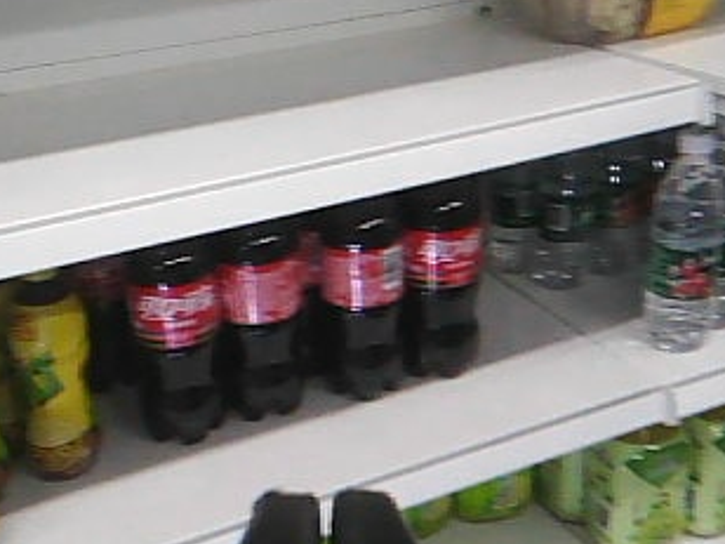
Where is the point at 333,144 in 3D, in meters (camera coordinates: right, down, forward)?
(-0.023, -0.097, 0.886)

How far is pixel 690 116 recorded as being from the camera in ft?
3.248

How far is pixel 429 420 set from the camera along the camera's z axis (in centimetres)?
107.2

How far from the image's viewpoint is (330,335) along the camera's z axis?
3.552 feet

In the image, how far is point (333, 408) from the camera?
1.091m

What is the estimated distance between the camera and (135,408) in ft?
3.550

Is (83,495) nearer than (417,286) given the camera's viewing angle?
Yes

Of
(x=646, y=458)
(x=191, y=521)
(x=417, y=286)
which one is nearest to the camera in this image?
(x=191, y=521)

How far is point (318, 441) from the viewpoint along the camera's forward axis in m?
1.041

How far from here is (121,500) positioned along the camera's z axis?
96.1 cm

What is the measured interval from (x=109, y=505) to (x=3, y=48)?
418 mm

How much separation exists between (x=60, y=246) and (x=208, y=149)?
0.162 meters

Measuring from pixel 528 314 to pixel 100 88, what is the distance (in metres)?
0.510

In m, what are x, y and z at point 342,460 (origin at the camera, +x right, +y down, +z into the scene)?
(-0.018, 0.165, 1.016)

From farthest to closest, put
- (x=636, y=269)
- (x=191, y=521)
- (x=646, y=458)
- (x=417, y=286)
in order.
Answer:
(x=636, y=269), (x=646, y=458), (x=417, y=286), (x=191, y=521)

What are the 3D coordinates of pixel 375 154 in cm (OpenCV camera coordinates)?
(0.9, -8.7, 86.6)

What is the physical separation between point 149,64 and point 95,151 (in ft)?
0.772

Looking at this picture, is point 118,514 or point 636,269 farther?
point 636,269

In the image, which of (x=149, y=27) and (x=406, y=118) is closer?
(x=406, y=118)

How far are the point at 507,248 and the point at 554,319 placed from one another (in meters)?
0.129

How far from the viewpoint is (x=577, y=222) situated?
1297 mm

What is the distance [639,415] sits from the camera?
111.3 centimetres

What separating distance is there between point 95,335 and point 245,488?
0.196 meters
